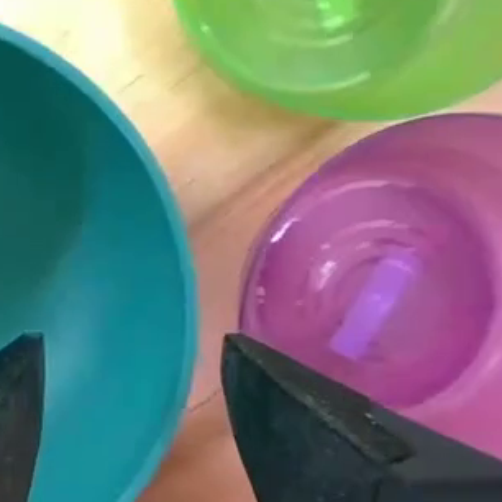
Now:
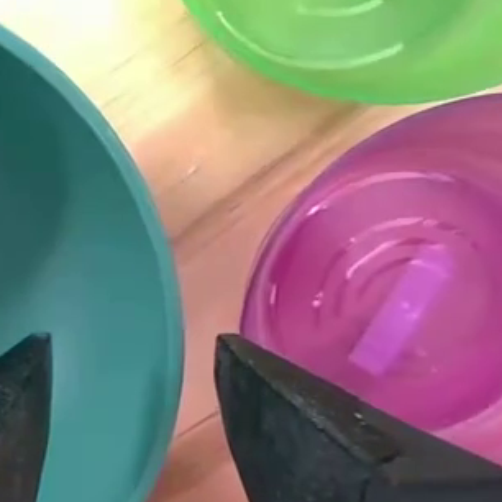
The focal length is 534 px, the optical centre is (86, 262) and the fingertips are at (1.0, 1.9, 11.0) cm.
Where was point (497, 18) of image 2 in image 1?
[447, 52]
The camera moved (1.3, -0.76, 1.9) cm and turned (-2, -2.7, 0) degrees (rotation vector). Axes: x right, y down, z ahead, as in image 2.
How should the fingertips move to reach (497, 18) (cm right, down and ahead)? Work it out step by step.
Same point in image 1: (447, 52)
Lens distortion: small
Without the rotation = (447, 52) rotated by (2, 2.7, 0) degrees = (491, 22)
Parallax in x = 491 - 497 = -6 px, too small to triangulate
Depth by eye ~ 14.9 cm
Right of the camera ~ 11.7 cm
Down from the camera ~ -6.9 cm
From the fingertips = (right, down, depth) - fingertips = (11.7, -6.9, 14.9) - (1.0, 1.9, 11.0) = (10.7, -8.8, 3.9) cm
Is that point where the fingertips would close? no
